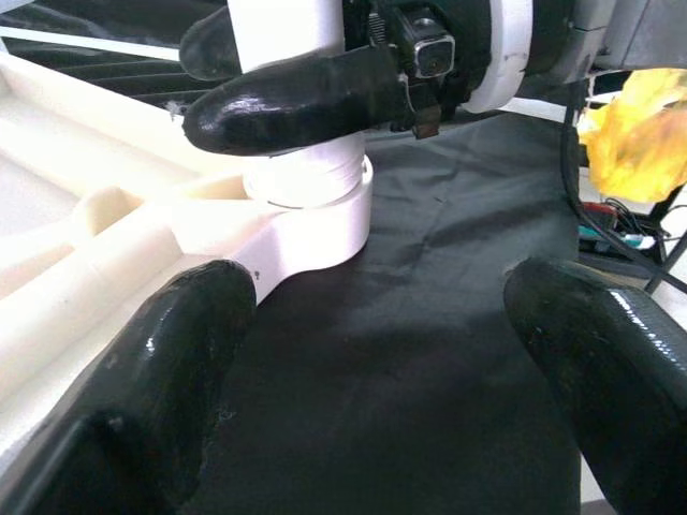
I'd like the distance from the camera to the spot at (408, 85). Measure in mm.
Around 129 mm

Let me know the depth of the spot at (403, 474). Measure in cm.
Around 13.3 cm

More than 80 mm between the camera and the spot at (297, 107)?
Yep

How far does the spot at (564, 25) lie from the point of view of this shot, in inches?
Around 4.8 in

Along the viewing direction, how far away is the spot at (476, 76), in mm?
Around 133 mm

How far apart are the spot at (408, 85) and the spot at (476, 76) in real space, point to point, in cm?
Around 2.3 cm

